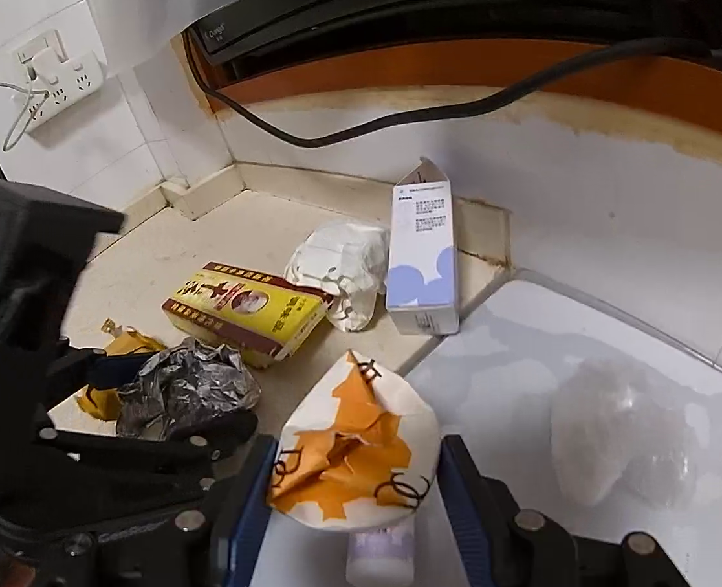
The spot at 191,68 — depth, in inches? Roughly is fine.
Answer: 16 in
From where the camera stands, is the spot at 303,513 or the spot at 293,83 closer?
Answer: the spot at 303,513
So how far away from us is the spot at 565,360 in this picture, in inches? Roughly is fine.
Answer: 7 in
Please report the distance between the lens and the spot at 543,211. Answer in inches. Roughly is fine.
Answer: 8 in
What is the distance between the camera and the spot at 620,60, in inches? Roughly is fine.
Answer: 5 in
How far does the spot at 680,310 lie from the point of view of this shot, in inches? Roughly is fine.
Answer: 6 in
